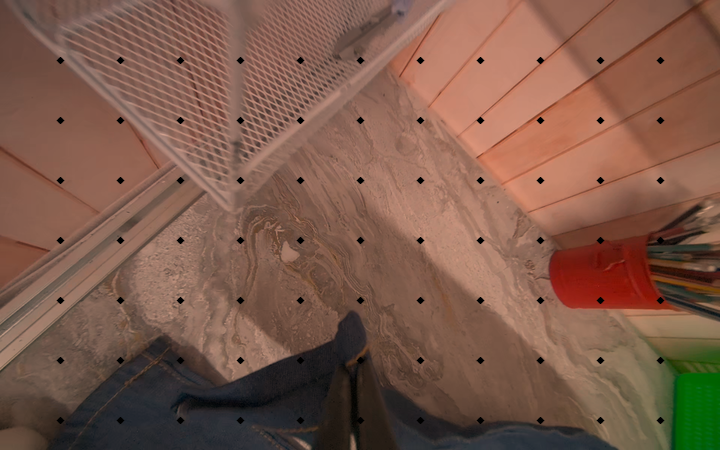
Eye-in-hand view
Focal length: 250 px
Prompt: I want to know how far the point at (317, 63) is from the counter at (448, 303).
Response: roughly 29.3 cm

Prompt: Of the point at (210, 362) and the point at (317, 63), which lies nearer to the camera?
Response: The point at (317, 63) is in front.

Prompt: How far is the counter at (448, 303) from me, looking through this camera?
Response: 33.0 cm or so.

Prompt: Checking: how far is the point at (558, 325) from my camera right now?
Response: 39.3 cm, roughly.

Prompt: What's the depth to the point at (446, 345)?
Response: Estimated at 31.5 cm.

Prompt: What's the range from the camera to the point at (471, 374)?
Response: Roughly 31.9 cm from the viewpoint.

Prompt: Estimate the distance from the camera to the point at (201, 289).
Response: 23.8 cm, roughly.

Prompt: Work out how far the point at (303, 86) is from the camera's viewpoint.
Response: It's roughly 17.2 cm from the lens.

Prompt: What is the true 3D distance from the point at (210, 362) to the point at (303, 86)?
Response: It's about 23.0 cm.

